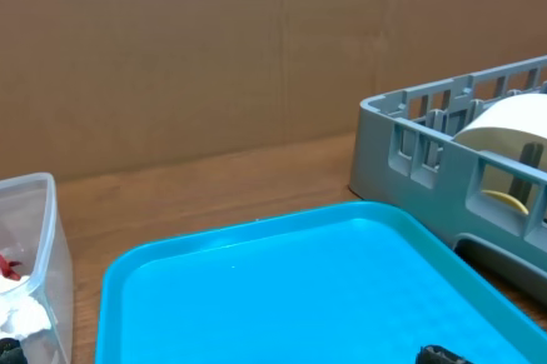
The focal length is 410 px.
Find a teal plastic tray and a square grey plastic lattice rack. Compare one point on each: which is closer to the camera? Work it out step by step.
Teal plastic tray: at (272, 315), depth ≈ 32.8 cm
Square grey plastic lattice rack: at (416, 171), depth ≈ 38.4 cm
Comparison: 32.8 < 38.4
Answer: teal plastic tray
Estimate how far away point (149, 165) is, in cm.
61.8
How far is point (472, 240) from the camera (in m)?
0.337
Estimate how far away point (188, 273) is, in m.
0.386
